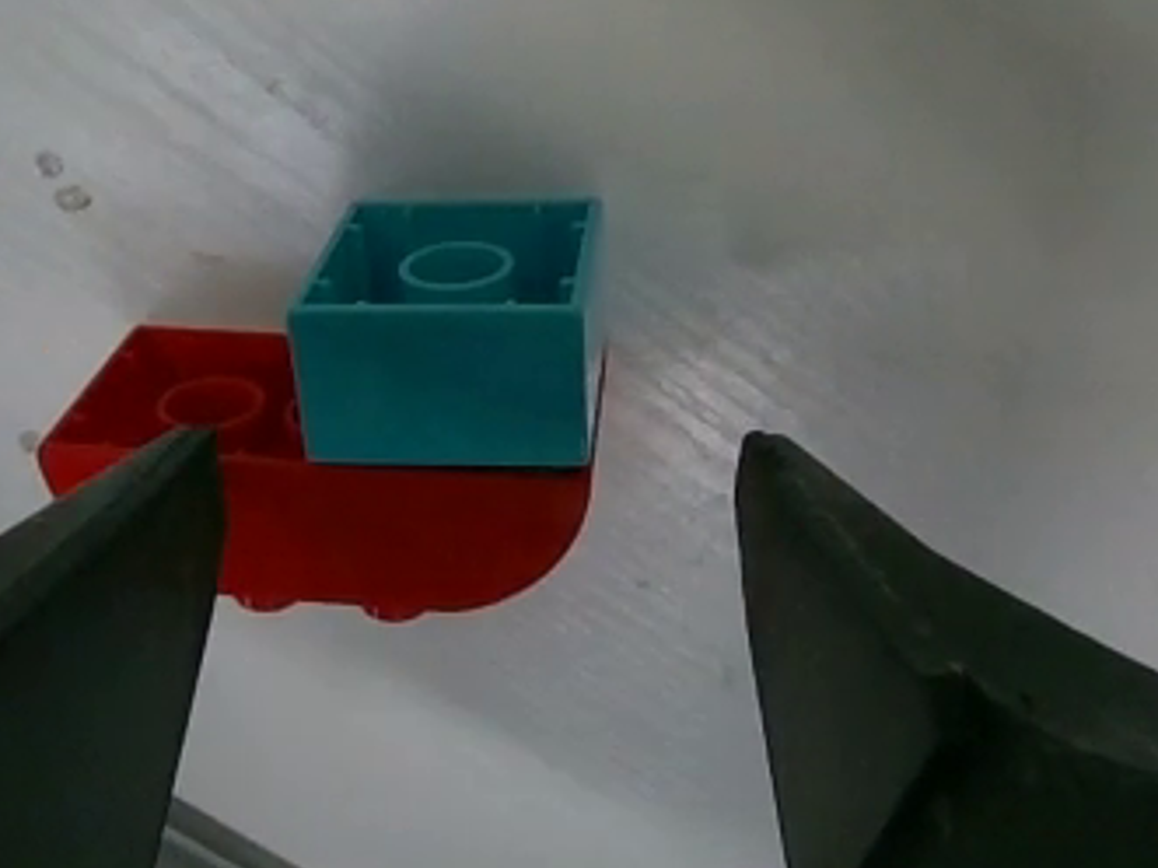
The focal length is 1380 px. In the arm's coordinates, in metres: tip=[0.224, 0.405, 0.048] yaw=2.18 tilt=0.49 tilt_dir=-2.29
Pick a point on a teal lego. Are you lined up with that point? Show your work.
Teal lego: pixel (446, 334)
Where the gripper would land: (473, 463)
Offset right in the image ~ -0.002 m
Offset up in the image ~ 0.016 m
Image right, in the arm's axes = (cos(yaw), sin(yaw)) = (cos(2.18), sin(2.18)) = (-0.572, 0.820)
Image up, in the arm's axes = (-sin(yaw), cos(yaw)) = (-0.820, -0.572)
Move = offset right * image right + offset up * image up = -0.002 * (-0.572, 0.820) + 0.016 * (-0.820, -0.572) = (-0.012, -0.011) m
Target = tip + move = (0.224, 0.405) + (-0.012, -0.011) = (0.212, 0.394) m
Distance to move = sqrt((-0.012)**2 + (-0.011)**2) = 0.016 m
Lined up (within 0.02 m)? 0.016 < 0.02, so yes
